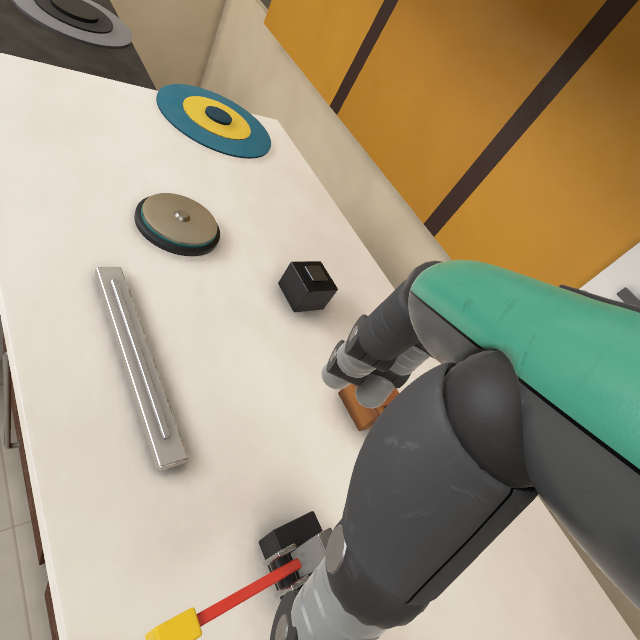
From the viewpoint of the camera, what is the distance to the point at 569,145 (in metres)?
0.868

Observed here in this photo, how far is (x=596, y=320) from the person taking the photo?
0.272ft

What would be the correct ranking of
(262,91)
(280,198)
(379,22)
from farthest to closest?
(262,91) > (379,22) > (280,198)

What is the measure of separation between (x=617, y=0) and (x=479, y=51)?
0.271m

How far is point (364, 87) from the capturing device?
1.261 metres

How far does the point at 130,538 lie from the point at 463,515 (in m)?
0.373

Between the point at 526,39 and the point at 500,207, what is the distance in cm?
34.3

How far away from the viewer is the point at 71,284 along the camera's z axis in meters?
0.503

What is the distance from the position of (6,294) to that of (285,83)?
58.43 inches

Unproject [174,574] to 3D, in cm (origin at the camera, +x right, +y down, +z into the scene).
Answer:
(-12.5, 21.9, 37.3)

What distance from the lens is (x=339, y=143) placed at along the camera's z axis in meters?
1.455

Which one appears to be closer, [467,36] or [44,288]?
[44,288]

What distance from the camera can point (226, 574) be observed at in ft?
1.286

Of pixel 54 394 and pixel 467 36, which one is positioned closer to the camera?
pixel 54 394

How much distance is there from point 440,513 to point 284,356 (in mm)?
502

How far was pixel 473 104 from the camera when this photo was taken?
1.013m

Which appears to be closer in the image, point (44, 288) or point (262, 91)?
point (44, 288)

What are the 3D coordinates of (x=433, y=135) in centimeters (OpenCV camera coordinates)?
(28.9, -46.9, 110.2)

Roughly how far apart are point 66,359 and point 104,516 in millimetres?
165

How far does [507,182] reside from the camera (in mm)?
970

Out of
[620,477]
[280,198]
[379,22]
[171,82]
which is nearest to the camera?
[620,477]

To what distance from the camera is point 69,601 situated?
1.083 feet

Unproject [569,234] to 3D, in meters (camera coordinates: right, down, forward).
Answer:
(0.509, -0.174, 0.884)
